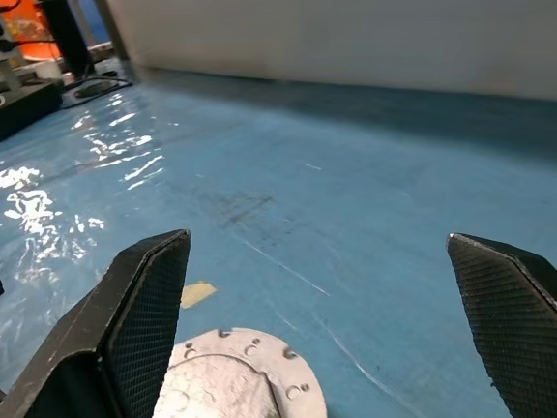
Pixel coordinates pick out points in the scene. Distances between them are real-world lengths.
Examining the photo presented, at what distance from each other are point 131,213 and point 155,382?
0.316 metres

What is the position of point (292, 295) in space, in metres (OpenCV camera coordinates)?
(0.009, 0.055, 0.243)

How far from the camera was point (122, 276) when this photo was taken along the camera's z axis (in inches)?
2.87

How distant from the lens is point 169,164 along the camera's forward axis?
0.446 m

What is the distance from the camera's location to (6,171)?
524 mm

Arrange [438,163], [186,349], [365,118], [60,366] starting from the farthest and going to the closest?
1. [365,118]
2. [438,163]
3. [186,349]
4. [60,366]

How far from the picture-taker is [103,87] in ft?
2.769

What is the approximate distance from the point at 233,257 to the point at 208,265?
19mm

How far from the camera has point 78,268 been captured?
12.11 inches

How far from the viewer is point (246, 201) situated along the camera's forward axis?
0.348m

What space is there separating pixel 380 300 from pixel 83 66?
43.75 inches

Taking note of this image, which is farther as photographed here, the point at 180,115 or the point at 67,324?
the point at 180,115

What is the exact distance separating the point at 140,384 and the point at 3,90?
1165 mm

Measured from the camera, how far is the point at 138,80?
2.870 ft

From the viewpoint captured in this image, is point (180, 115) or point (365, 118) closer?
point (365, 118)

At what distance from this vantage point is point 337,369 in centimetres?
19.6

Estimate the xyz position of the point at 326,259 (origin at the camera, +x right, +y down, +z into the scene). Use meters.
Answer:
(0.033, 0.035, 0.265)

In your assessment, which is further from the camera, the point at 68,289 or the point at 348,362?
the point at 68,289

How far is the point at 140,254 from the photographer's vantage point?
0.260 ft

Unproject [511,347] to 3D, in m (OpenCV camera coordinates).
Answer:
(0.046, 0.028, 0.076)

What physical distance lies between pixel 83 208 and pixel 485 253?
395 millimetres

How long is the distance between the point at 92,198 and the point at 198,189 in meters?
0.123

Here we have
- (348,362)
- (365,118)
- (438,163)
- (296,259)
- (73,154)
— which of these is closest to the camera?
(348,362)
